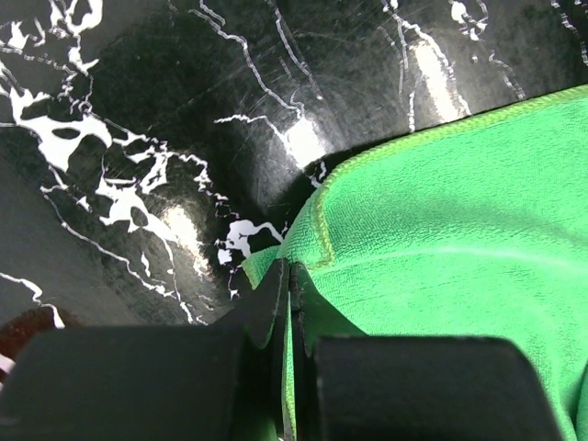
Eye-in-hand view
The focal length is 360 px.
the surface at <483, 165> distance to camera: 17.0 cm
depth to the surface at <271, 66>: 14.6 cm
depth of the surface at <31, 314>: 16.3 cm
